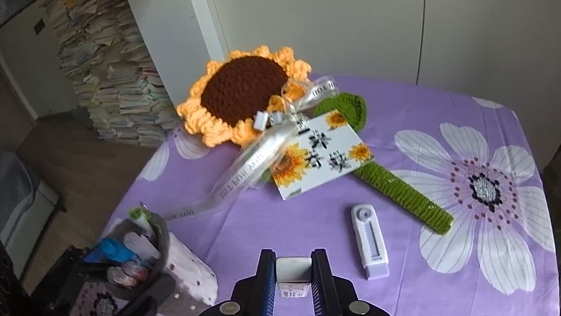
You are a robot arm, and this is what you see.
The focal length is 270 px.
Operator: To find the white sliding-case eraser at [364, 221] in the image after spotting the crochet sunflower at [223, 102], should I look right or left?
(a) left
(b) right
Robot: (b)
Operator: In standard image pixel coordinates, would the check x(the crochet sunflower) < x(the white sliding-case eraser) pass?
(a) no
(b) yes
Robot: (b)
